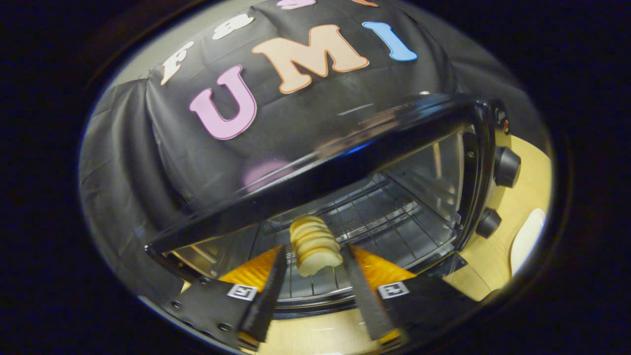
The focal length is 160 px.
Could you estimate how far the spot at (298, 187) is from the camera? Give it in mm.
Seen from the camera, the spot at (298, 187) lies at a depth of 63 mm.
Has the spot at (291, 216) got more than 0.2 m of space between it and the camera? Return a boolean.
true
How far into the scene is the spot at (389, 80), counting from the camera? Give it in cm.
In this image, the depth of the spot at (389, 80) is roughly 43.7 cm.
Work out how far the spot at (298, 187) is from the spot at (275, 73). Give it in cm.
As the crow flies, the spot at (298, 187) to the spot at (275, 73) is 59.3 cm.
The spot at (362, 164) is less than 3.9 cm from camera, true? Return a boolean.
false
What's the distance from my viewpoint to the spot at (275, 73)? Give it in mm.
Along the camera's viewing axis, the spot at (275, 73) is 423 mm out.
